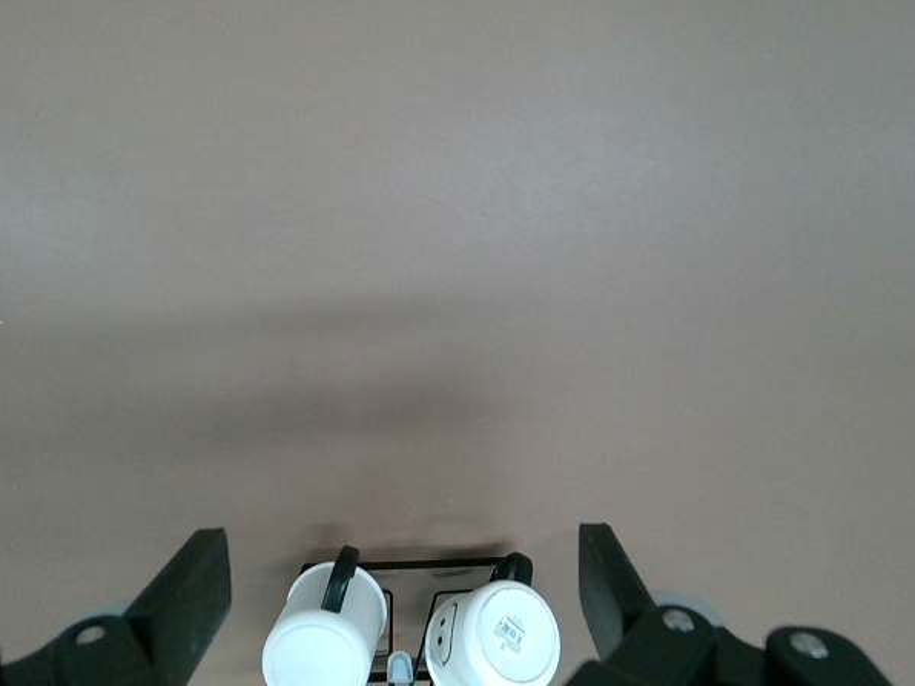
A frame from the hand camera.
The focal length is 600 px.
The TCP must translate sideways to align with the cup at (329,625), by 3.0 inches to the left.
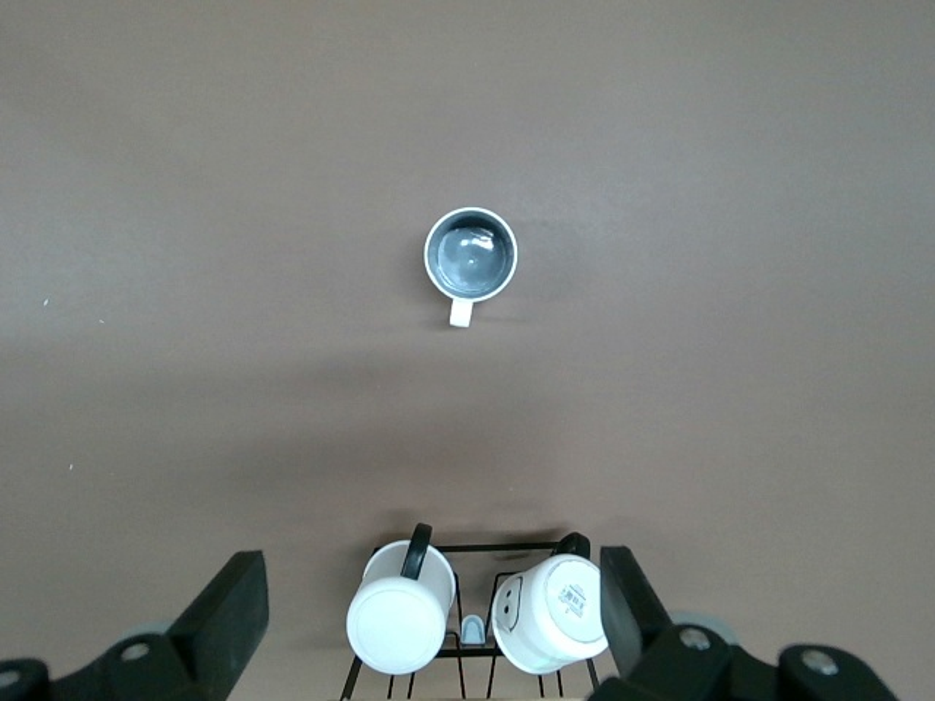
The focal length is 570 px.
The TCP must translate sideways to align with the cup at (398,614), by 1.9 inches to the left.
